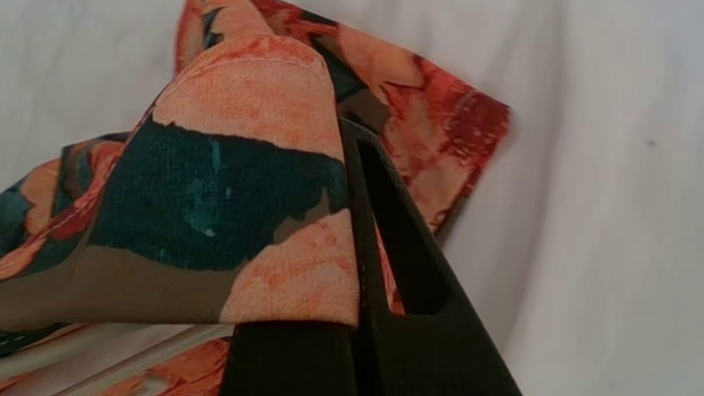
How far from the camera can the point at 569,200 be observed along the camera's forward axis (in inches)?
8.76

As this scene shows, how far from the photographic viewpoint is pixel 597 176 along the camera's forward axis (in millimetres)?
219

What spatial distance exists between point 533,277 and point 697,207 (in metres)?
0.058

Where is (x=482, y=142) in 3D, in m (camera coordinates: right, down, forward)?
(0.052, -0.023, 0.242)

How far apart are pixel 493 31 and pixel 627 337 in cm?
12.9

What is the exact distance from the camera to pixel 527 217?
0.753 feet

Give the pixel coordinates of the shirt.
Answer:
(244, 193)

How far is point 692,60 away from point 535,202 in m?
0.071

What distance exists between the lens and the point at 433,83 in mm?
253

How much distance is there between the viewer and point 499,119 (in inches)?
9.51

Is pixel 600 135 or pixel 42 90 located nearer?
pixel 600 135

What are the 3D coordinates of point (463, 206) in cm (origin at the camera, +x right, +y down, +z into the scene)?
(4.5, 0.3, 24.5)

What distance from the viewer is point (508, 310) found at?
0.229 m

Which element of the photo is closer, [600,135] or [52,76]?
[600,135]

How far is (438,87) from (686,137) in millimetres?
92

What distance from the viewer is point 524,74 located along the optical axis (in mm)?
241

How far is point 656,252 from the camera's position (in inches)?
8.27

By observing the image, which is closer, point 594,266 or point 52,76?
point 594,266
